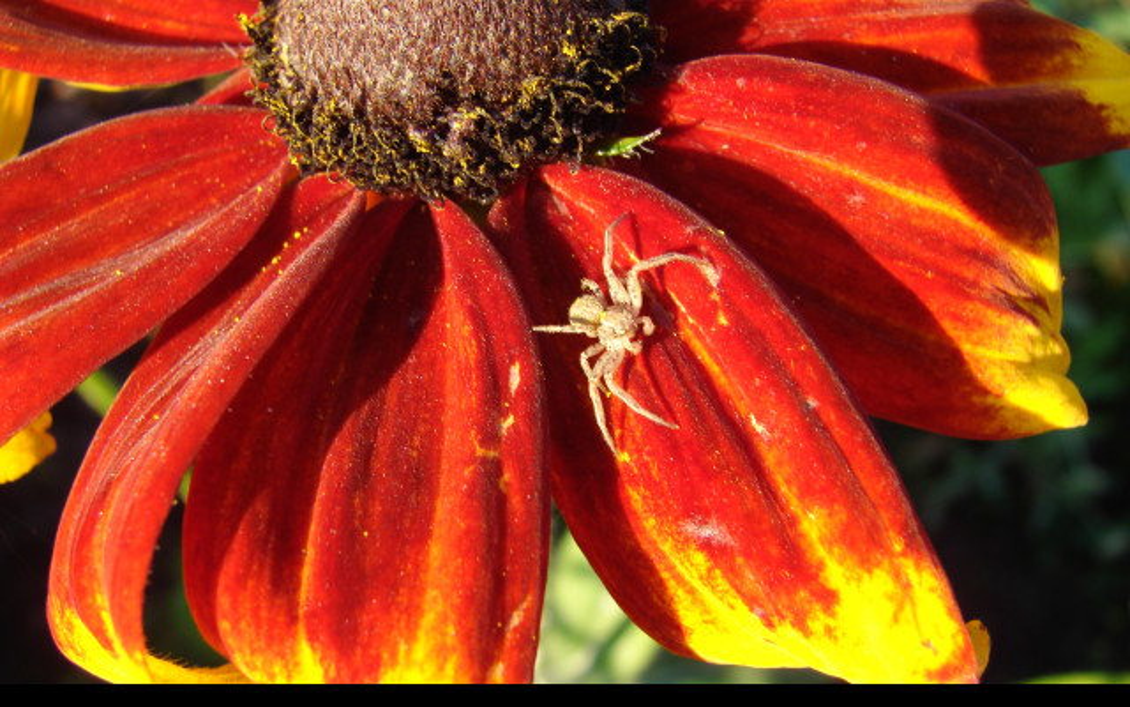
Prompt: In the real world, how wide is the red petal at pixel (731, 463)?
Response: 1.6 cm

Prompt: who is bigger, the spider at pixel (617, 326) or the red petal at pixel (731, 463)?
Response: The red petal

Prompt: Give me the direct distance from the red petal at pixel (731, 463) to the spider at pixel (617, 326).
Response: 1.0 cm

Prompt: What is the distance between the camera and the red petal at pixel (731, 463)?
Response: 9.2 cm

